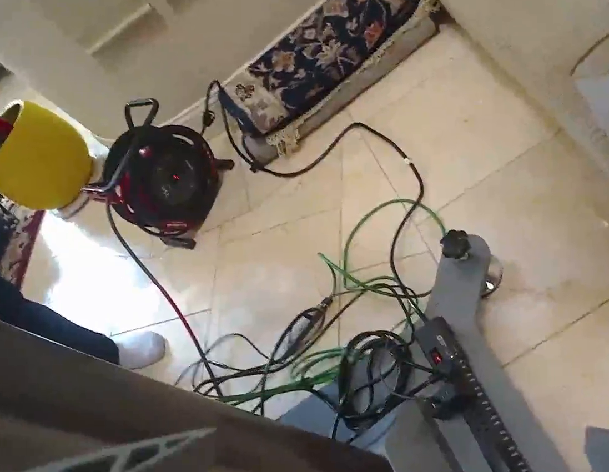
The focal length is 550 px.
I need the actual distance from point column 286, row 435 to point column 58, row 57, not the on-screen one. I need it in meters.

around 1.433 m

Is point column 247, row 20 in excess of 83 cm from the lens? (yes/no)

yes

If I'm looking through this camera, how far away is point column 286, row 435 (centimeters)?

around 61.4 cm

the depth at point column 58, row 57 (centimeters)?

around 162.6 cm

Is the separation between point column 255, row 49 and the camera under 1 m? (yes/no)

no

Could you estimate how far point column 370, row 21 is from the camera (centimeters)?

around 152.5 cm

